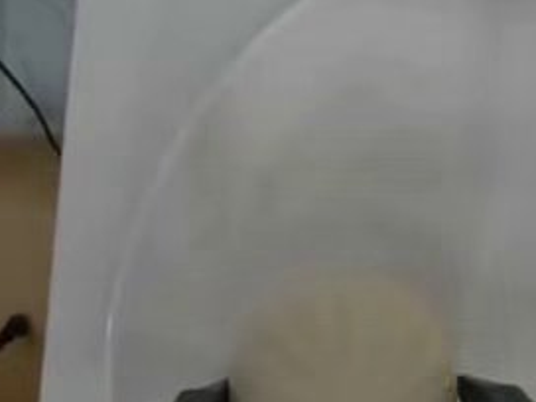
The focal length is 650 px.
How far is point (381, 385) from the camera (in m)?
0.232
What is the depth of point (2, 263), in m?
0.981
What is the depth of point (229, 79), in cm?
21.1
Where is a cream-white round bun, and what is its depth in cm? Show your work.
Location: (339, 355)
Edges: (231, 367), (451, 363)
Size in pixels = √((451 - 231)² + (367 - 363)²) = 220 px
Physical size ≈ 8.0 cm
Distance from the camera = focal length · physical size / size in pixels = 650 · 8.0 / 220 = 23.6 cm
